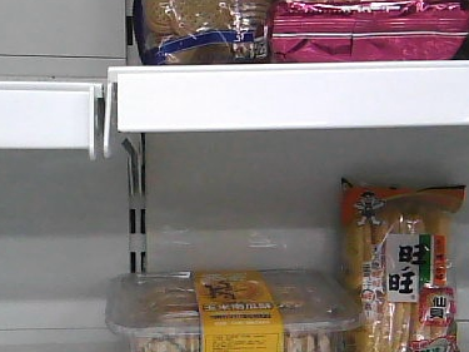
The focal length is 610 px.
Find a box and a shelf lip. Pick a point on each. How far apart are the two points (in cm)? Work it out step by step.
Box: at (151, 310), depth ≈ 58.4 cm
Shelf lip: at (449, 92), depth ≈ 30.0 cm
Offset across the image ≈ 21.4 cm
Depth offset = 58.4 − 30.0 = 28.4 cm
Straight-line distance = √(offset across the image² + depth offset²) = √(21.4² + 28.4²) = 35.6 cm
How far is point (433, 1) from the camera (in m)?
0.381
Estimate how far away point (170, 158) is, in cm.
65.8
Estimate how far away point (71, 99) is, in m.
0.301
